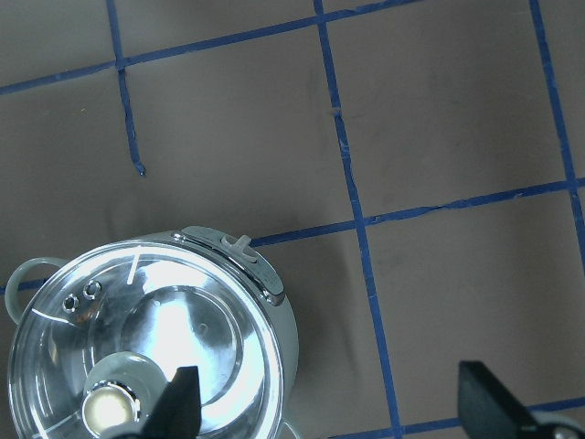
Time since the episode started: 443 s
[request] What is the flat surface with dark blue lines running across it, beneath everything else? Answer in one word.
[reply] Floor
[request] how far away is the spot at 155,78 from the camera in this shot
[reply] 498 millimeters
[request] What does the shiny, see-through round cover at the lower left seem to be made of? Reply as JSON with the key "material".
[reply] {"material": "glass"}
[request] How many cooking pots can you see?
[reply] There is one cooking pot.
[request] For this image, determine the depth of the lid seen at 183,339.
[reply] 453 millimeters
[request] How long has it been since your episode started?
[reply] It has been 443 s since the episode started.
